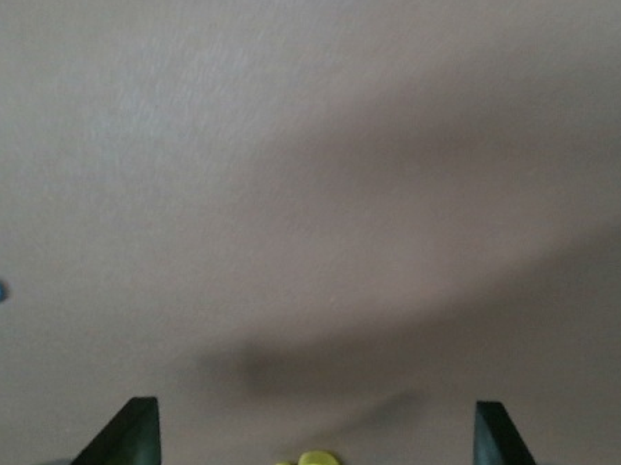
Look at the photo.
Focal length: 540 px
<question>Check: the spot at 93,72 nearer than 2.9 in to camera? Return JSON.</question>
<answer>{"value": false}</answer>
<question>Where along the depth axis is the spot at 513,170, counting from the camera (inches)? Return JSON.</question>
<answer>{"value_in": 6.3}</answer>
<question>What distance is the spot at 133,310 from the camera at (inches)? Return JSON.</question>
<answer>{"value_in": 7.3}</answer>
<question>Less than 5.3 in between the lens and the spot at 305,240? Return JSON.</question>
<answer>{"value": false}</answer>
<question>How far back from the lens is the spot at 82,130 (inches)? Return JSON.</question>
<answer>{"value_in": 6.9}</answer>
<question>In this image, is the spot at 179,78 over 10 in away from the camera? Return JSON.</question>
<answer>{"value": false}</answer>
<question>the depth at the spot at 264,31 (inches)? Return JSON.</question>
<answer>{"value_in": 6.3}</answer>
<question>Measure how far the spot at 133,310 and the spot at 82,130 are from each other. (Unit: inches) Return JSON.</question>
<answer>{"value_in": 2.4}</answer>
